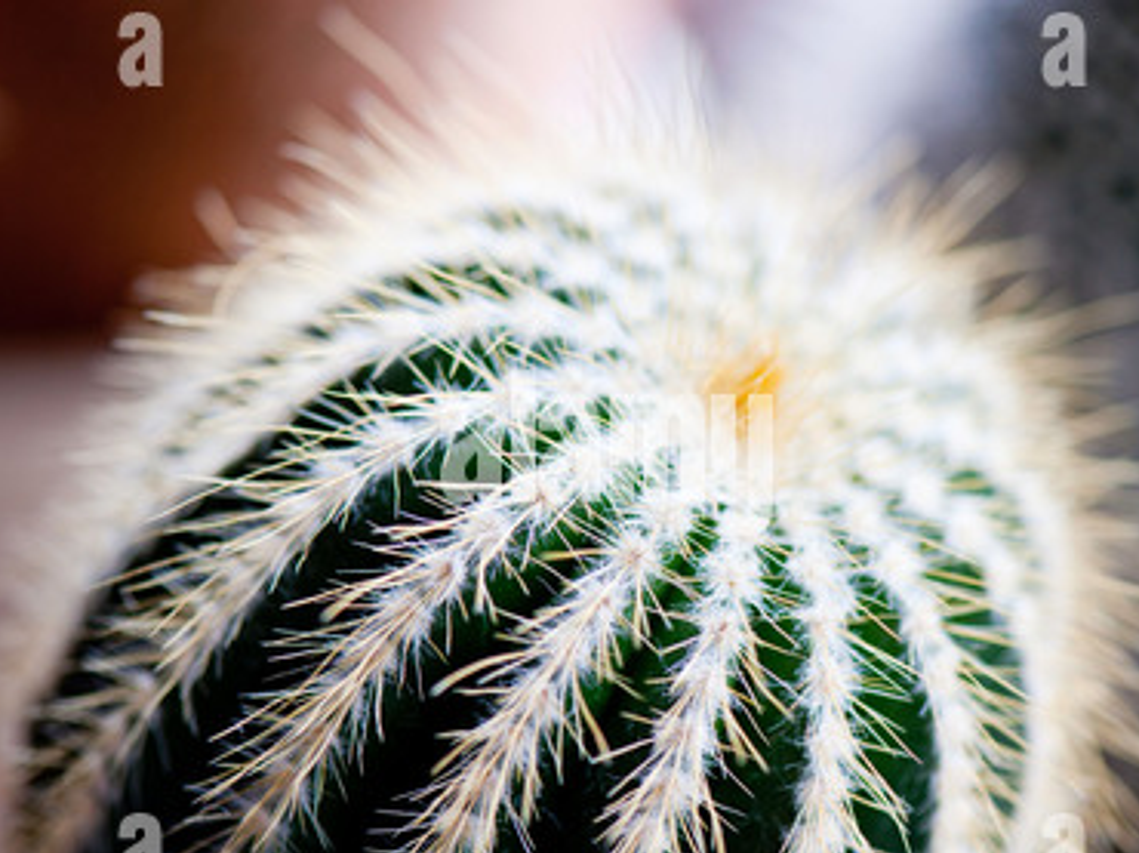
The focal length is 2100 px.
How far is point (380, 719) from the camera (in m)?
0.128
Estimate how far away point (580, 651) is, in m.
0.126
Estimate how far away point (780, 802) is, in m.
0.129
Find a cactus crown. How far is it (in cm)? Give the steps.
Position in the image: (611, 561)
Endpoints: (47, 608), (1128, 525)
Apparent size = sqrt((1128 - 47)^2 + (608 - 525)^2) = 1084 px
True size: about 7.0 cm
Depth = focal length * true size / apparent size = 2100 * 7.0 / 1084 = 13.6 cm
